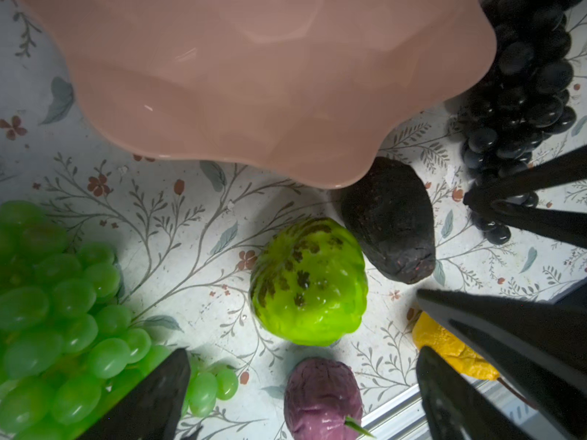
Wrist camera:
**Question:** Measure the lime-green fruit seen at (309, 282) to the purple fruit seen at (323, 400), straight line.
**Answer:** 94mm

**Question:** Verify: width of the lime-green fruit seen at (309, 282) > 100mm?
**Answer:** No

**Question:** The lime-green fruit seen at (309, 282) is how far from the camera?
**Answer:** 125mm

